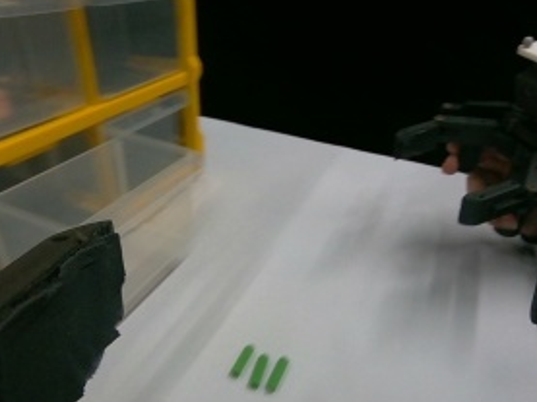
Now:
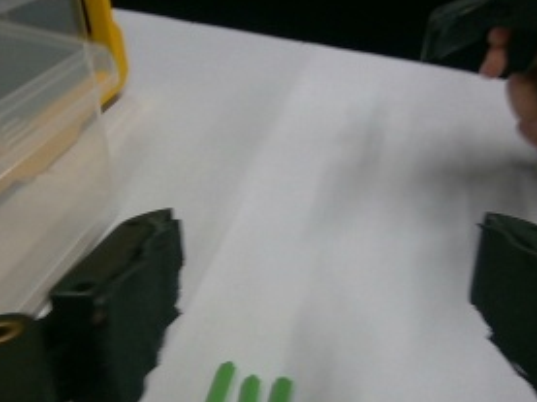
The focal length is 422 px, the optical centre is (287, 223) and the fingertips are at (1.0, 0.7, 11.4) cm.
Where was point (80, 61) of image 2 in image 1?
[185, 161]
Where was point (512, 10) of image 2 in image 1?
[459, 132]
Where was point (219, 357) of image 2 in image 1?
[245, 341]
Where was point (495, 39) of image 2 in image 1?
[451, 149]
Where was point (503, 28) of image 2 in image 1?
[455, 142]
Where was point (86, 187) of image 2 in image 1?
[174, 232]
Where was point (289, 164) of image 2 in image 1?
[308, 229]
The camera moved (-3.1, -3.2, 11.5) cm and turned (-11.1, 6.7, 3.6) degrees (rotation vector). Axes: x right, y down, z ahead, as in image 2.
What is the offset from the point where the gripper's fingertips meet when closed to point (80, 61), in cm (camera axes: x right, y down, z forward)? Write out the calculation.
In image 1: (185, 161)
Lens distortion: small
Without the rotation = (185, 161) rotated by (11.1, -6.7, -3.6) degrees = (118, 79)
Parallax in x = 118 − 80 = 38 px
Pixels from centre = 118 − 287 = -169 px
Depth = (focal length × move right − pixels from centre × move ahead) ÷ parallax = (422 × (-3.1) − (-169) × 11.5) ÷ 38 = (-1308.2 − (-1943.5)) ÷ 38 = 635.3 ÷ 38 = 16.7 cm
Right of the camera = (x − centre x) × depth ÷ focal length = (80 − 287) × 16.7 ÷ 422 = -8.2 cm
Down from the camera = (y − centre y) × depth ÷ focal length = (61 − 223) × 16.7 ÷ 422 = -6.4 cm
Offset = (right, down, depth) − fingertips = (-8.2, -6.4, 16.7) − (1.0, 0.7, 11.4) = (-9.2, -7.1, 5.3) cm
Would closing now pinch that exact spot? no
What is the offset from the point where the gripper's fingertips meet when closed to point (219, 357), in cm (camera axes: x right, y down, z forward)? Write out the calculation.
In image 1: (245, 341)
Lens distortion: small
Without the rotation = (245, 341) rotated by (11.1, -6.7, -3.6) degrees = (201, 261)
Parallax in y = 261 − 357 = -96 px
Pixels from centre = 261 − 223 = 38 px
Depth = (focal length × move down − pixels from centre × move ahead) ÷ parallax = (422 × (-3.2) − 38 × 11.5) ÷ (-96) = (-1350.4 − 437) ÷ (-96) = -1787.4 ÷ (-96) = 18.6 cm
Right of the camera = (x − centre x) × depth ÷ focal length = (219 − 287) × 18.6 ÷ 422 = -3.0 cm
Down from the camera = (y − centre y) × depth ÷ focal length = (357 − 223) × 18.6 ÷ 422 = 5.9 cm
Offset = (right, down, depth) − fingertips = (-3.0, 5.9, 18.6) − (1.0, 0.7, 11.4) = (-4.0, 5.2, 7.2) cm
Would closing now pinch that exact spot? no
